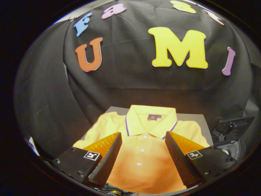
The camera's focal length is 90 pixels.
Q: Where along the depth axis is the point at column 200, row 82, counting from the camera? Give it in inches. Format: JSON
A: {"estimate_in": 17.6}
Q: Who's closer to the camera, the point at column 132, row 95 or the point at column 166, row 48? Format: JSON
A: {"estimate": "point at column 166, row 48"}
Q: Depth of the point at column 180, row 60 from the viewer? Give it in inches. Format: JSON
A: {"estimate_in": 16.5}
